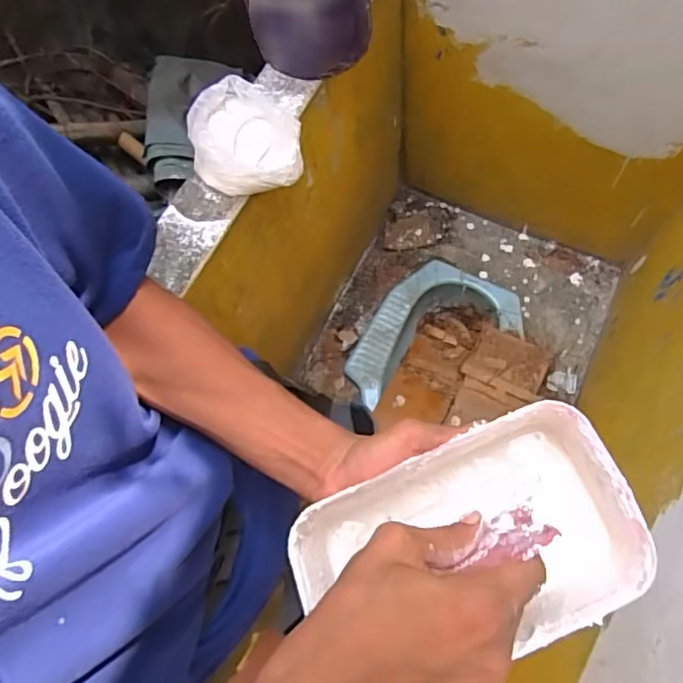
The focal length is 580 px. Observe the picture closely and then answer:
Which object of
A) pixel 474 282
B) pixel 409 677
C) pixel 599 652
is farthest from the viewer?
pixel 474 282

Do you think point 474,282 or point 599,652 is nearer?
point 599,652

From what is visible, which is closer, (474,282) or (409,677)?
(409,677)

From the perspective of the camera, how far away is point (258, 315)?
91.8cm

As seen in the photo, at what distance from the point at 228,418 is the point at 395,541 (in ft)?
0.570

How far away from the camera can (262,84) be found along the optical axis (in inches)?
31.98

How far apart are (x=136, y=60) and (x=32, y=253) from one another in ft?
4.890

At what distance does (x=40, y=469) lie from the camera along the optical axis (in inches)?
11.68

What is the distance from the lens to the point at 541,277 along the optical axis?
141.3 centimetres

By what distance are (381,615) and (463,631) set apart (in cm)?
3.6

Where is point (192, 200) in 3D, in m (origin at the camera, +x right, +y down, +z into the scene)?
(-0.199, -0.197, 0.773)

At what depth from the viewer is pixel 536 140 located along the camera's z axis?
110.4 centimetres

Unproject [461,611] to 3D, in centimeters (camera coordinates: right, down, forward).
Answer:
(5.1, 11.0, 25.8)

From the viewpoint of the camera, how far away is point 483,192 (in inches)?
54.06

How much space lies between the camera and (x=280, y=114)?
0.741m

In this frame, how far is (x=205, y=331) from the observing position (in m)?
0.430

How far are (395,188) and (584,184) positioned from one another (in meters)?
0.473

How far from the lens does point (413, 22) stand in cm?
96.5

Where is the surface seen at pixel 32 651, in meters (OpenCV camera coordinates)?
(-0.138, 0.136, 0.291)

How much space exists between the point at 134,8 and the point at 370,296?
836 mm

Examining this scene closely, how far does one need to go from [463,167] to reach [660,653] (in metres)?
1.016

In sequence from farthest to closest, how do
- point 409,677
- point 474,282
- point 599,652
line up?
1. point 474,282
2. point 599,652
3. point 409,677

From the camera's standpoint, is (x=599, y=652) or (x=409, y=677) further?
(x=599, y=652)
